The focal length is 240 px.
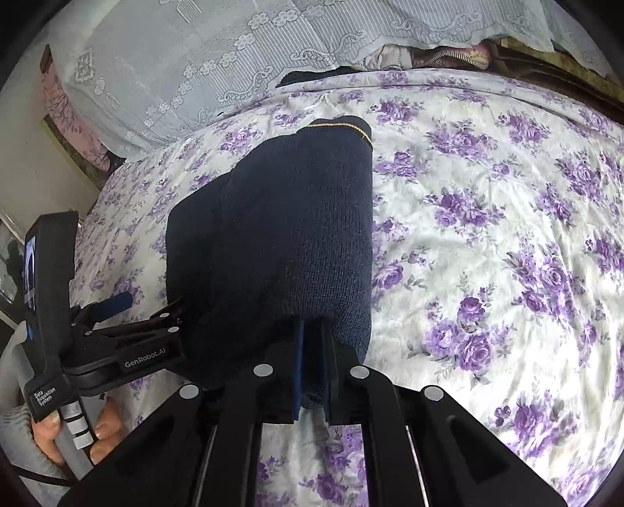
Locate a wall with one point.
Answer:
[51, 164]

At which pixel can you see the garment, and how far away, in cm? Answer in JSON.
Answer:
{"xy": [281, 234], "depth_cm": 13.9}

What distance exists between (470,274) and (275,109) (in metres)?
0.393

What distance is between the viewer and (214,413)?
6.2 centimetres

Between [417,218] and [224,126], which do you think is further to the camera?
[224,126]

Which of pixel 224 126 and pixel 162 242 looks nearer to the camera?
pixel 162 242

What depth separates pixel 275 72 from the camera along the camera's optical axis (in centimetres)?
40.4

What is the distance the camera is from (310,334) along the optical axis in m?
0.111

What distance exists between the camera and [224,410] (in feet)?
0.189

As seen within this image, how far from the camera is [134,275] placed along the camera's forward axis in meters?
0.239

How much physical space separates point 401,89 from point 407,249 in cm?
24.3

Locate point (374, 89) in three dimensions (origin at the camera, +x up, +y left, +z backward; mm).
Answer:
(244, -84, -260)

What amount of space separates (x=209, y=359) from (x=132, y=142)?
979 millimetres

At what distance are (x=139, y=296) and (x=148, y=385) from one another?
11.0 centimetres

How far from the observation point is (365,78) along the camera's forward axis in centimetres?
27.0

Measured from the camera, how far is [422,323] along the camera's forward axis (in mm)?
126

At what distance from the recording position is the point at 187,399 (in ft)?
0.200

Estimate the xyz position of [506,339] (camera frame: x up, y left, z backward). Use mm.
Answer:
(-42, -109, -98)

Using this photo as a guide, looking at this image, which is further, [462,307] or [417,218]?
[417,218]
